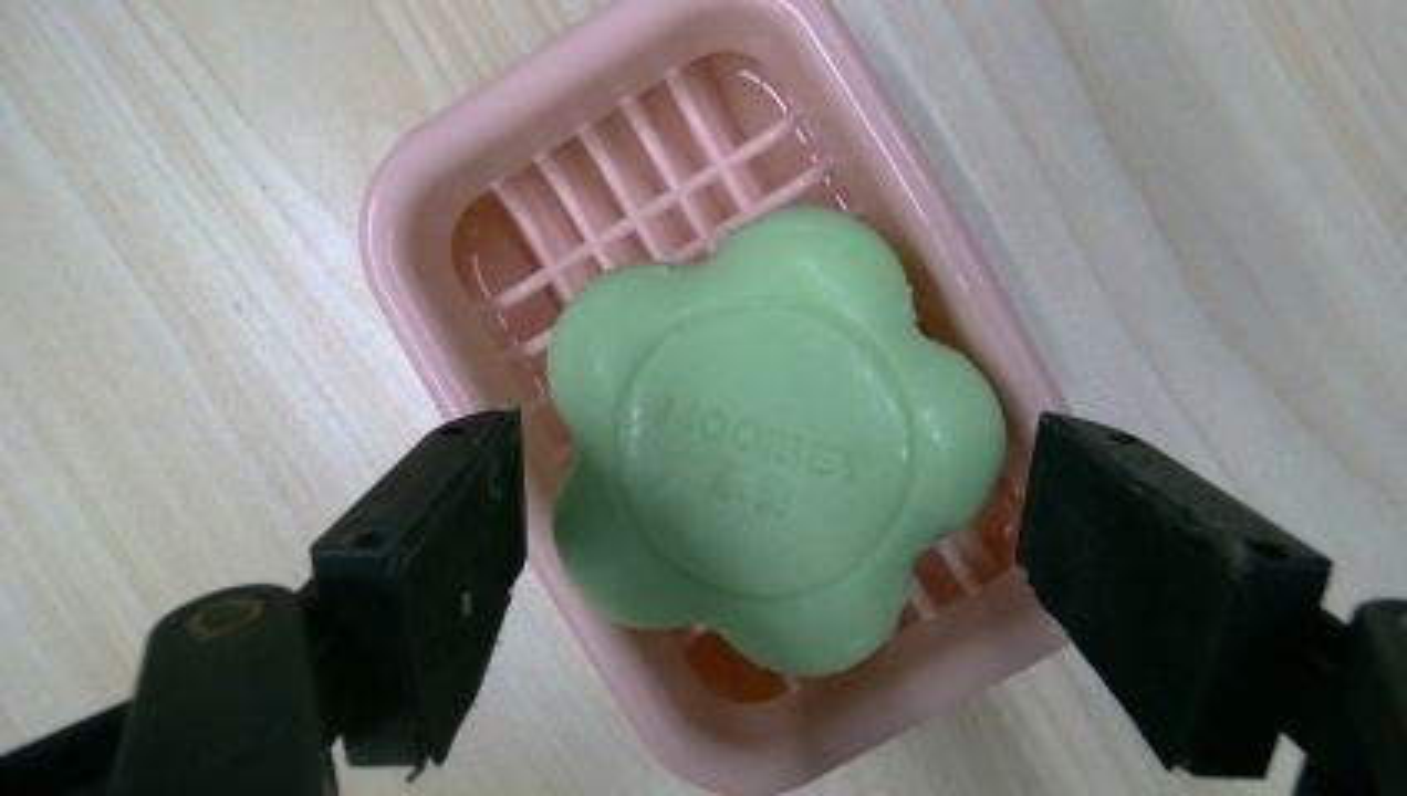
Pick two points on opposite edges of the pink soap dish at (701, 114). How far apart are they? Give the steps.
True size ≈ 12.2 cm
Opposite edges: (545, 52), (937, 714)
Apparent size = √((937 - 545)² + (714 - 52)²) = 769 px
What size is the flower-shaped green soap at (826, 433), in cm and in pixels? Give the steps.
True size ≈ 6.2 cm
Opposite edges: (556, 533), (980, 377)
Apparent size = √((980 - 556)² + (533 - 377)²) = 452 px
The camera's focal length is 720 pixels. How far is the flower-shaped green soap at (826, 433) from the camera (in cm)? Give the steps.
Distance = focal length × true size / apparent size = 720 × 6.2 / 452 = 9.9 cm
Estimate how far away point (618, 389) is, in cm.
9.5
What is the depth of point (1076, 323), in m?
0.138
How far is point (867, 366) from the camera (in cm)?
9.2
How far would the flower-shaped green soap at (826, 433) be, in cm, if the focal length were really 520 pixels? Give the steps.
Distance = focal length × true size / apparent size = 520 × 6.2 / 452 = 7.1 cm
